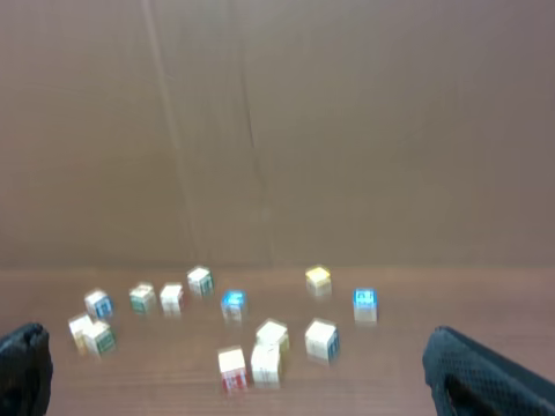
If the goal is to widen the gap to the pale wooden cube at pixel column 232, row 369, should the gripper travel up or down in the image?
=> up
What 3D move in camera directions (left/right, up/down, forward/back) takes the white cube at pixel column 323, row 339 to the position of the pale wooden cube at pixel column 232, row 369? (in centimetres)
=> left 10.8, then down 2.6, then back 2.5
